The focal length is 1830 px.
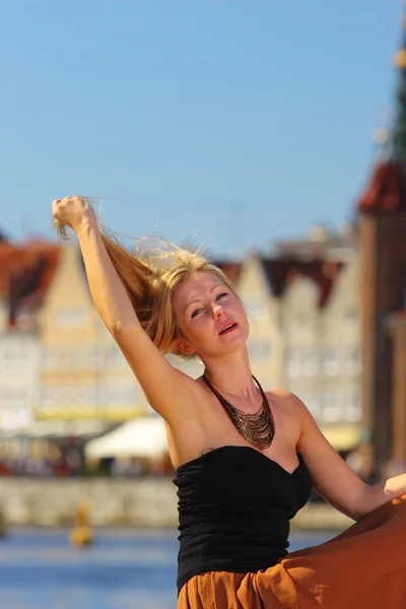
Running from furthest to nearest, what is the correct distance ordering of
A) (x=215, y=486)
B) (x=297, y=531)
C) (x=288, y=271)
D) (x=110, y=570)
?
(x=288, y=271) → (x=297, y=531) → (x=110, y=570) → (x=215, y=486)

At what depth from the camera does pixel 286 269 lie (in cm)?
7244

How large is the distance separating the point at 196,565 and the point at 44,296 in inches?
2811

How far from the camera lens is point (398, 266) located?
6869 centimetres

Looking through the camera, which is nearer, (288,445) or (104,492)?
(288,445)

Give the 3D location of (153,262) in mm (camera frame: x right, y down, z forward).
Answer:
(-131, -112, 4859)

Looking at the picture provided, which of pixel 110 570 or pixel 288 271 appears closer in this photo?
pixel 110 570

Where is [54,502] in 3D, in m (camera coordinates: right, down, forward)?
(-5.15, 6.88, 63.28)

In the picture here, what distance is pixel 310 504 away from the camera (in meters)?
57.1

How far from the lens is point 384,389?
6750 cm

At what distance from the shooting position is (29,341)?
7625 cm

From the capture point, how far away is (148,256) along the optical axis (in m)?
4.88

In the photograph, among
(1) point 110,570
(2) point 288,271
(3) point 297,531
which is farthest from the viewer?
(2) point 288,271

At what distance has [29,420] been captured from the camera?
75.7m

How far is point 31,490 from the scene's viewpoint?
206 ft

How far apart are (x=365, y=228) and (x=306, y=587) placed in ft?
216

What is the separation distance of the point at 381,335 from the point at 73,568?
73.5ft

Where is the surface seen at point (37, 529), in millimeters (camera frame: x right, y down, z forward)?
(-5883, 7970, 64750)

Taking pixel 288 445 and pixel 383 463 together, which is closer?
pixel 288 445

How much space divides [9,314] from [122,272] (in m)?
71.8

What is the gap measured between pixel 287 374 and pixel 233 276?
4.49 m

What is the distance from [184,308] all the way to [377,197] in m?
65.8

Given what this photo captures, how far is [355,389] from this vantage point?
70.8 m
